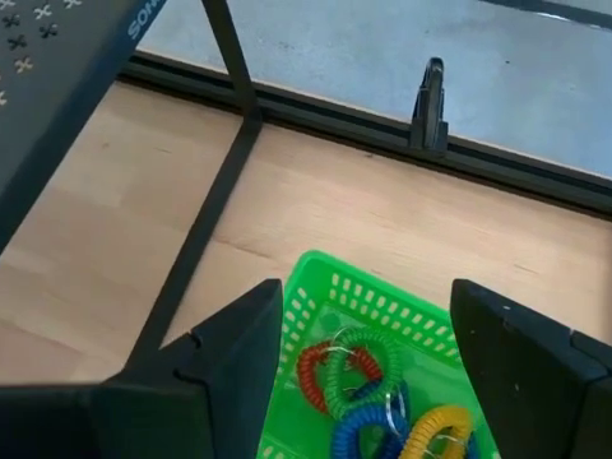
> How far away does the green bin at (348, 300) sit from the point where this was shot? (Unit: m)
About 0.249 metres.
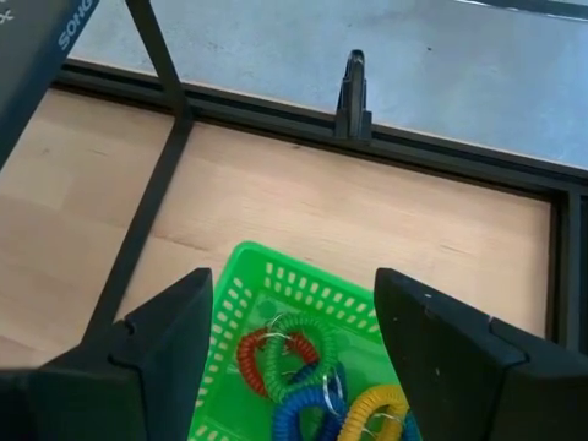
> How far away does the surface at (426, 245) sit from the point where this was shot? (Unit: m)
About 0.286 metres.
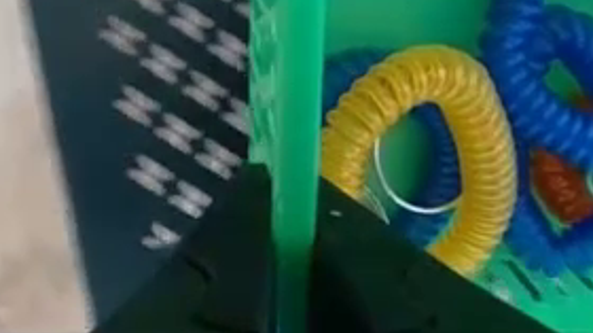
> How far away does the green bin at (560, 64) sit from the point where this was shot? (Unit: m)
About 0.165 metres.
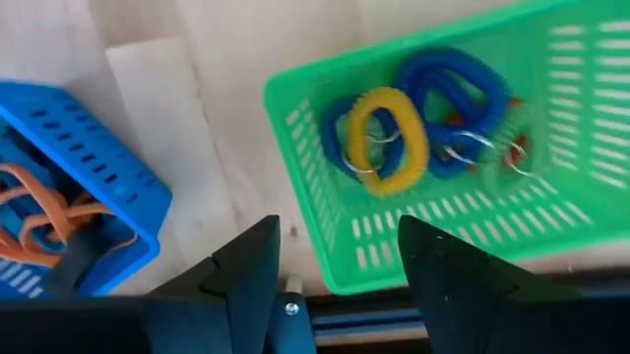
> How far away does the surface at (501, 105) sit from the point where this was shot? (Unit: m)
About 0.156 metres.
